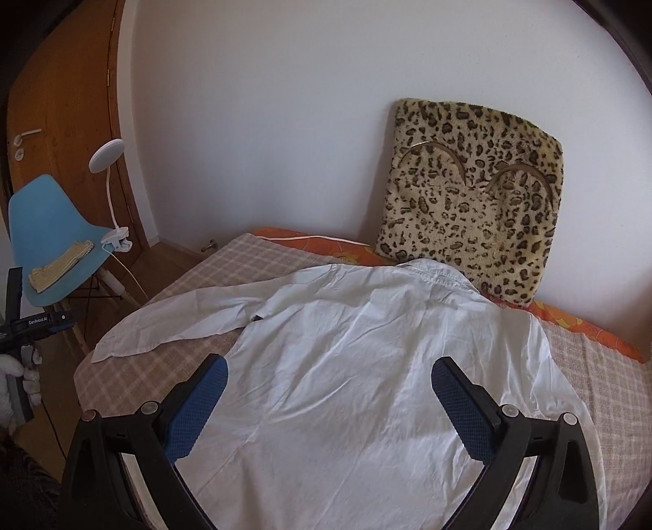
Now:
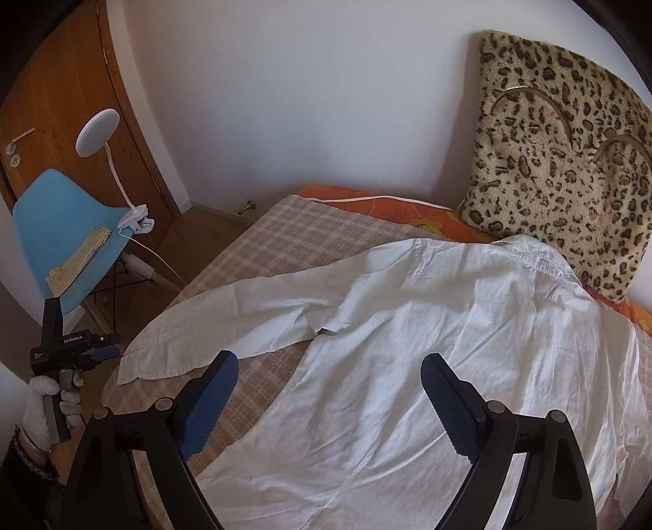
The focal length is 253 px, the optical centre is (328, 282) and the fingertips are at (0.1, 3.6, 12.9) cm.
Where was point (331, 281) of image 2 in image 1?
[265, 290]
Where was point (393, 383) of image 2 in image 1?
[301, 351]
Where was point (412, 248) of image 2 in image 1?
[330, 270]
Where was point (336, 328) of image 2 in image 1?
[263, 315]
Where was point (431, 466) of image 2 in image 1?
[331, 411]
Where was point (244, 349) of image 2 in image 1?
[199, 331]
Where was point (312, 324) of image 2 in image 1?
[248, 314]
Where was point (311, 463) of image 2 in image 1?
[239, 406]
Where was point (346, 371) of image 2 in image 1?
[268, 342]
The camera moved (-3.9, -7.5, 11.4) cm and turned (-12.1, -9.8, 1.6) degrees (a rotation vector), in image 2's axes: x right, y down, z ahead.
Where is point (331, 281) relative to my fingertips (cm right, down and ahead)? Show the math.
In image 1: (265, 290)
Lens distortion: small
Corrected for the turn = (265, 290) rotated by (12.1, 9.8, -1.6) degrees = (309, 238)
Shift in y = 238 - 281 = -43 px
Pixels from centre = 238 - 282 = -44 px
Depth = (focal length · move down - pixels from centre · move ahead) / shift = (253 · (-7.5) - (-44) · 11.4) / (-43) = (-1897.5 - (-501.6)) / (-43) = -1395.9 / (-43) = 32.5 cm
Right of the camera ≈ 0.3 cm
Down from the camera ≈ 0.0 cm
Offset = (right, down, depth) - fingertips = (0.3, 0.0, 32.5) - (0.1, 3.6, 12.9) = (0.2, -3.6, 19.6) cm
Between the fingers? no
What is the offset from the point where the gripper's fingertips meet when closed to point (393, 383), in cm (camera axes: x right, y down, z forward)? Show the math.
In image 1: (301, 351)
Lens distortion: too large to triangulate
Depth ≈ 21.9 cm
Right of the camera ≈ 6.2 cm
Down from the camera ≈ 9.6 cm
Offset = (right, down, depth) - fingertips = (6.2, 9.6, 21.9) - (0.1, 3.6, 12.9) = (6.1, 6.0, 9.0) cm
Between the fingers? no
